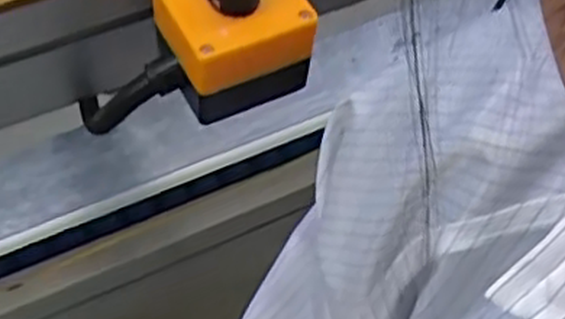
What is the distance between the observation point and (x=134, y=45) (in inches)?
21.72

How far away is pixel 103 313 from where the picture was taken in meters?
0.84

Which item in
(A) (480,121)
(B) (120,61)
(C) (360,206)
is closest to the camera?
(A) (480,121)

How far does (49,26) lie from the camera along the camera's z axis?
0.50 meters

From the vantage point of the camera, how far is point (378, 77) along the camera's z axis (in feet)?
3.27

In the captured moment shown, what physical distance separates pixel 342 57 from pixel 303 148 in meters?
0.15

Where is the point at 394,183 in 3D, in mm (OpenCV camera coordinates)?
(39, 8, 287)

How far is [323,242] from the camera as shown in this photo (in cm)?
31.8

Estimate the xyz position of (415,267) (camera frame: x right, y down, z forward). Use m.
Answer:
(0.048, 0.039, 0.297)

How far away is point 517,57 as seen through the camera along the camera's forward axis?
0.889 ft

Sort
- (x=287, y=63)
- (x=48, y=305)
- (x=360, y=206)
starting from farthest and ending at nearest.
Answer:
(x=48, y=305) > (x=287, y=63) > (x=360, y=206)

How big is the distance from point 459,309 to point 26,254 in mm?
595

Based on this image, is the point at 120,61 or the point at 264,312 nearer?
the point at 264,312

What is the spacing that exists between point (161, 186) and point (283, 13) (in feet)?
1.33

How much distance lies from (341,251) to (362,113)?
53 mm

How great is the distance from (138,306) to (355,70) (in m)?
0.38

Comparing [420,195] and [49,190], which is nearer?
[420,195]

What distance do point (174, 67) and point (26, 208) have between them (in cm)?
38.8

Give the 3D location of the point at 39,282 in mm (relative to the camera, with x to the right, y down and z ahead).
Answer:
(-222, 112, 736)

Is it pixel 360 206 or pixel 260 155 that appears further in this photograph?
pixel 260 155

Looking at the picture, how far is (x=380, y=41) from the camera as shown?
1003 mm

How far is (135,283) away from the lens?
2.724ft

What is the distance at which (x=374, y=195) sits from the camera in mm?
295
